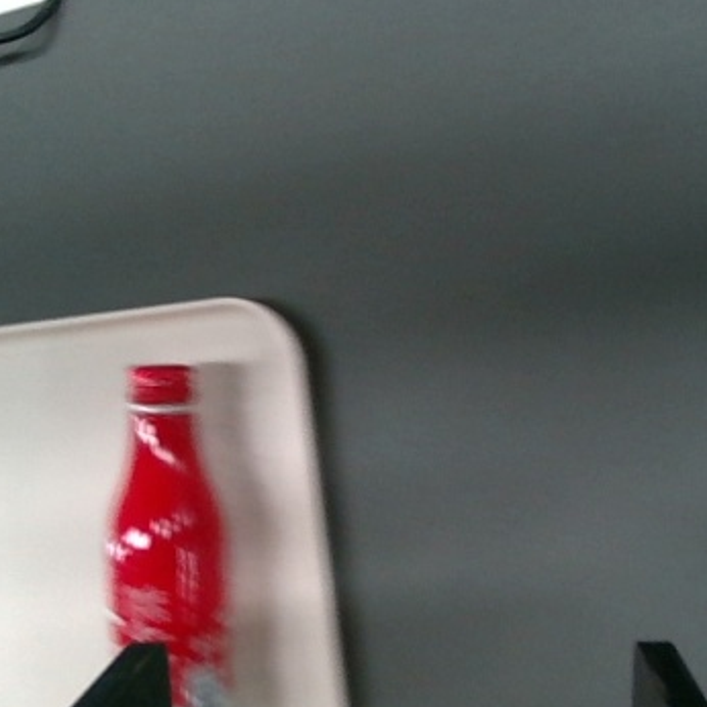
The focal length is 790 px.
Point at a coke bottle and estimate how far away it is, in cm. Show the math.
Location: (168, 530)
Endpoints: (110, 575), (226, 570)
Size in the image = √((226 - 110)² + (575 - 570)²) = 116 px
Real size ≈ 5.0 cm
Depth = focal length · real size / size in the image = 790 · 5.0 / 116 = 34.1 cm
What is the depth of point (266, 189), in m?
0.361
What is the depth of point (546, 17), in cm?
33.8
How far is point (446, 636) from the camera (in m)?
0.357
